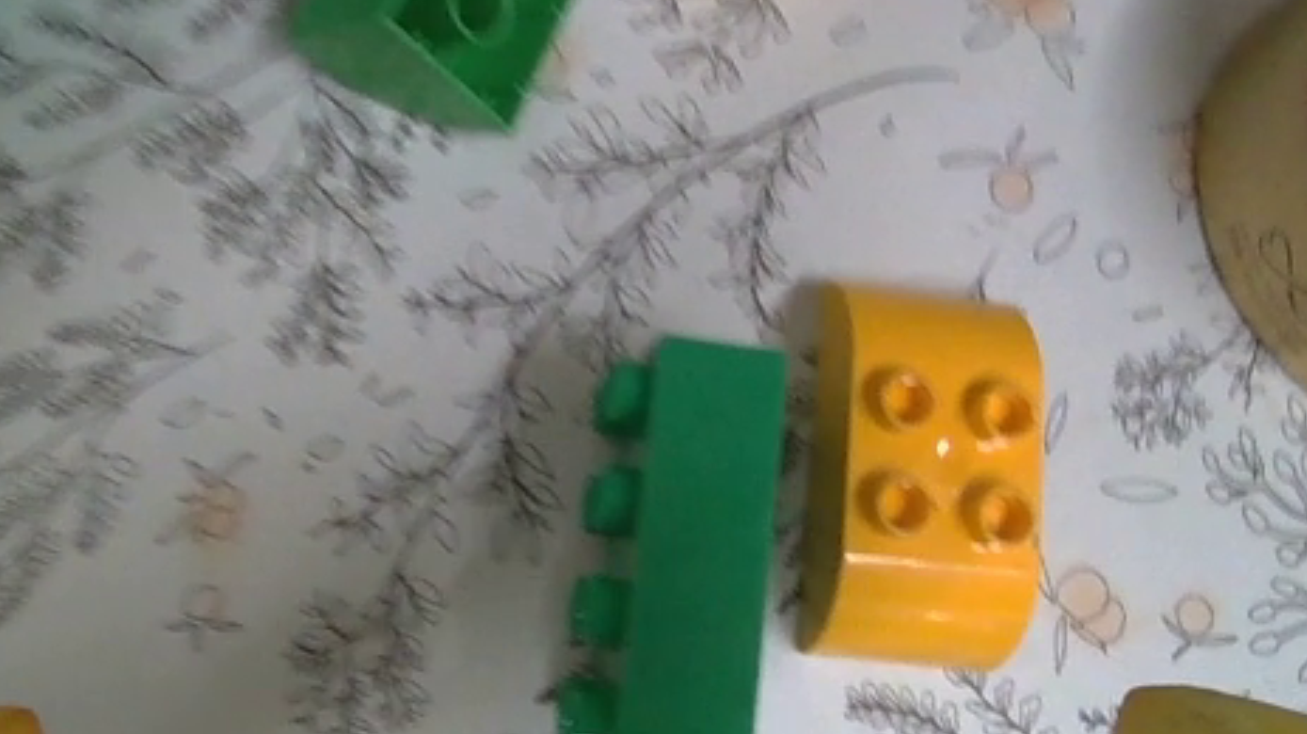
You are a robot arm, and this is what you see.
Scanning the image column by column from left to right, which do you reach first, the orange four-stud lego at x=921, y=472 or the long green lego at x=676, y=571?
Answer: the long green lego
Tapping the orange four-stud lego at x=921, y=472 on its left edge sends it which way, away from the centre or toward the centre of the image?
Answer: away from the centre
